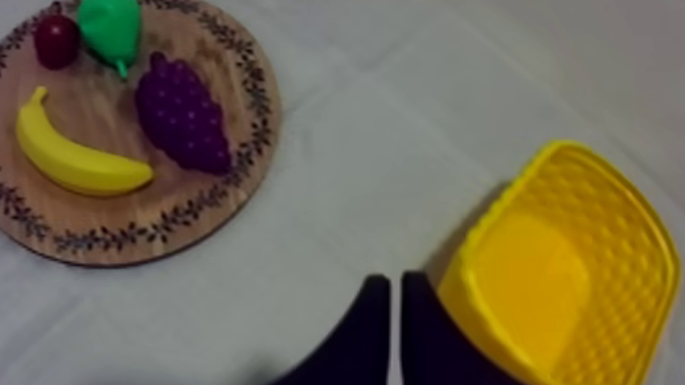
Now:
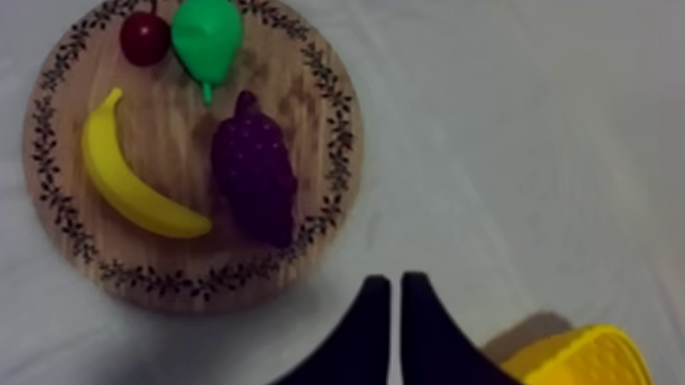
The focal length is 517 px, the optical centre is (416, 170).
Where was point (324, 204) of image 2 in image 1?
[253, 129]
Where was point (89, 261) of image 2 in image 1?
[42, 238]
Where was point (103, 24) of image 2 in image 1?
[18, 45]
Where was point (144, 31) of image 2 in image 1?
[55, 30]
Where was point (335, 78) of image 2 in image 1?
[233, 32]
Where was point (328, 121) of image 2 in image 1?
[237, 64]
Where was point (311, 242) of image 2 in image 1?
[251, 164]
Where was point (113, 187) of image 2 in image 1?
[51, 154]
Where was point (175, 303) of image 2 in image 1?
[134, 253]
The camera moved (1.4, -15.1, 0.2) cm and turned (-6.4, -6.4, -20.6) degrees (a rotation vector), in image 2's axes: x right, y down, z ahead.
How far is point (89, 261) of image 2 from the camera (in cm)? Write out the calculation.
Match in image 1: (42, 238)
Lens distortion: too large to triangulate
Depth by eye ≈ 33.6 cm
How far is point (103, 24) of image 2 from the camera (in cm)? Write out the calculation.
Match in image 1: (18, 45)
Lens distortion: too large to triangulate
Depth by eye ≈ 38.7 cm
